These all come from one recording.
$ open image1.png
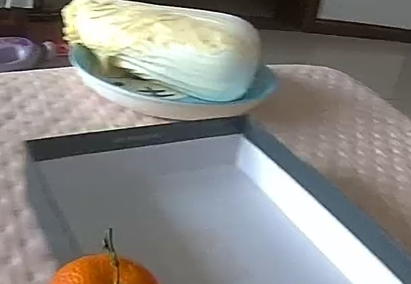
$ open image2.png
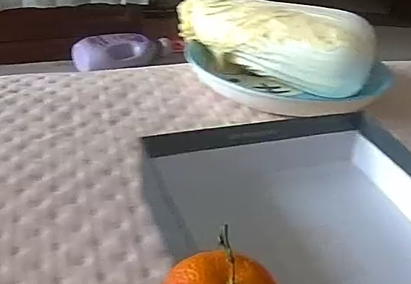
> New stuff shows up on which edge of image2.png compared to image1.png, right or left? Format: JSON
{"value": "left"}
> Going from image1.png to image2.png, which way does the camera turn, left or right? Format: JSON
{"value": "left"}
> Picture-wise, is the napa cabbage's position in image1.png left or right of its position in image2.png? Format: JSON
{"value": "left"}
